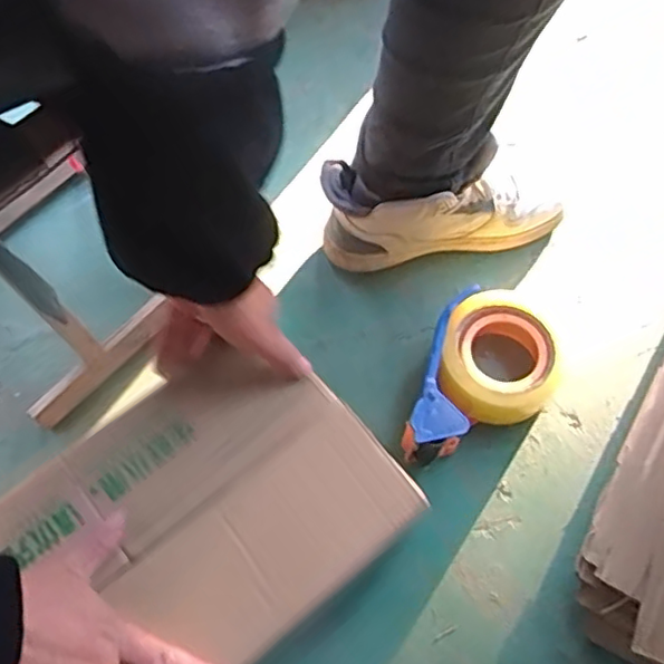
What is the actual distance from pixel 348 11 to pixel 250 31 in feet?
1.735

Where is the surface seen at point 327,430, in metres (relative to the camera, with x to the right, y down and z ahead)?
(-0.003, 0.068, 0.481)

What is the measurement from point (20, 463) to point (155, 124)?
0.392m

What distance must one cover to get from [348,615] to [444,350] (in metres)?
0.221

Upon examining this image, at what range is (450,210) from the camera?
22.75 inches

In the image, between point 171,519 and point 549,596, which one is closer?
point 171,519

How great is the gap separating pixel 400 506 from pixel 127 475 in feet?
0.619

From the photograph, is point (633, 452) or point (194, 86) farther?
point (633, 452)

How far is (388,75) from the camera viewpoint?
1.606 ft

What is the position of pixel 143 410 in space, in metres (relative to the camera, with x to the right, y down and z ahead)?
(-0.137, 0.057, 0.503)

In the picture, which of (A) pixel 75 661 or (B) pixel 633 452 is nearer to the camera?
(A) pixel 75 661

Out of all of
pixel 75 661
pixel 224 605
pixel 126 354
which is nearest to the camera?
pixel 75 661

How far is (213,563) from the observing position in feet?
1.469

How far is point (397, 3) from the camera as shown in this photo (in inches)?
17.63

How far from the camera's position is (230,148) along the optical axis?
0.350 meters

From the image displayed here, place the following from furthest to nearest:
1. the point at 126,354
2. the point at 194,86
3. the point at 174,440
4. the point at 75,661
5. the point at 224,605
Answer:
the point at 126,354, the point at 174,440, the point at 224,605, the point at 75,661, the point at 194,86

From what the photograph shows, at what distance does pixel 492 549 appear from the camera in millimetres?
547

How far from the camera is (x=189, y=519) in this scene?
18.08 inches

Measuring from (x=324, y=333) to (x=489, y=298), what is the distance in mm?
155

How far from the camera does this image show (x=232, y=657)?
0.428 metres

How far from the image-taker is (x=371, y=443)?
1.566ft

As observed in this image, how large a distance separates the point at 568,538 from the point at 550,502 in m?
0.030

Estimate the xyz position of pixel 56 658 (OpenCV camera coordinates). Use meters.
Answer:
(-0.154, 0.183, 0.386)
